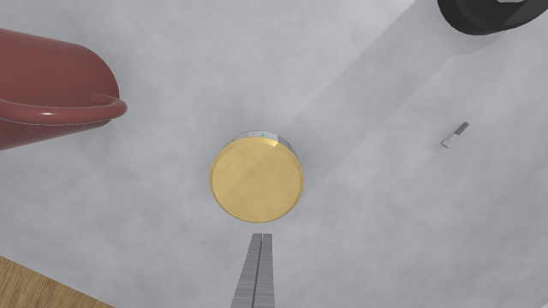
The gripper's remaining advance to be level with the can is 7.2cm.
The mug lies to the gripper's left.
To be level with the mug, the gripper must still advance 4.6cm.
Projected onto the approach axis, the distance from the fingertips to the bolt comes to 10.7cm.
